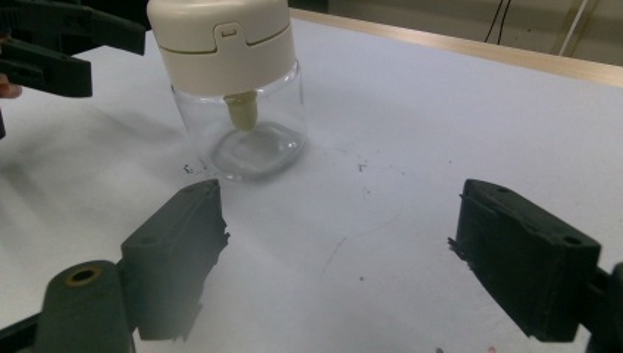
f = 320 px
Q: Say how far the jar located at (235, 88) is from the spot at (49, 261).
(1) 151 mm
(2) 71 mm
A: 1
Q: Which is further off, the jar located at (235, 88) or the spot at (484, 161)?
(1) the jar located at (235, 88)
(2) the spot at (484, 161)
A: 2
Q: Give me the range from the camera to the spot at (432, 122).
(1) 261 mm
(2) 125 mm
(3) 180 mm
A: 1
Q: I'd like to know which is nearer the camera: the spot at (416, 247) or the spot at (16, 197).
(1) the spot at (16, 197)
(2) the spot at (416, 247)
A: 2
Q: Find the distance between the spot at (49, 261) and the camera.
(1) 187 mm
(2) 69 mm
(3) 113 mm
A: 1
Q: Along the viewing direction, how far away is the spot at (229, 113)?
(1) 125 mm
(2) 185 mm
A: 2
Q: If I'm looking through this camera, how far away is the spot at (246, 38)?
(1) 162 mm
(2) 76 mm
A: 1
